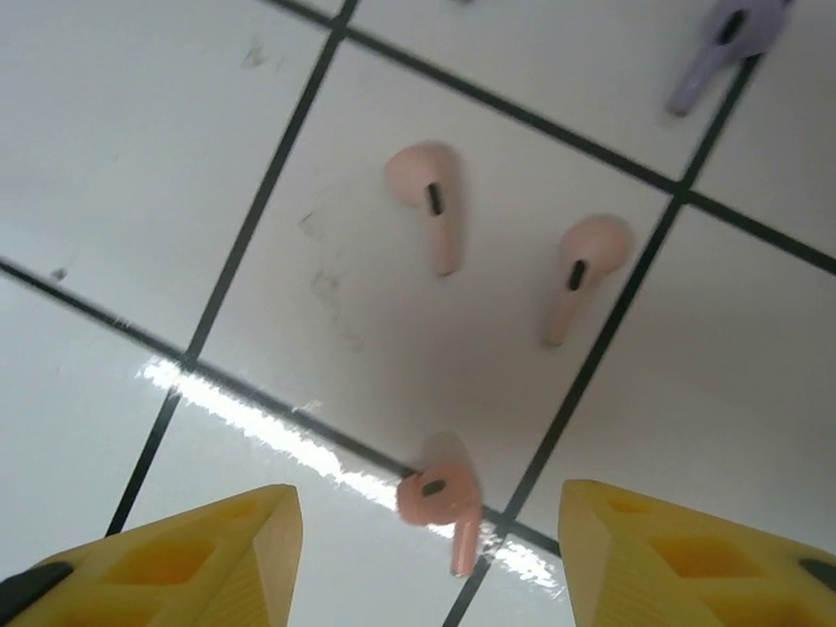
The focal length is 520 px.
Prompt: Would driving the gripper straight ahead bring it within 40 millimeters of the coral-pink earbud near (x=442, y=499)?
Response: yes

Prompt: To sit in the horizontal centre of the image, should the lilac earbud near (x=725, y=46) move right or left?
Response: left

Prompt: Would the fingertips undershoot the lilac earbud near (x=725, y=46) if the gripper advanced 40 millimeters?
Response: yes

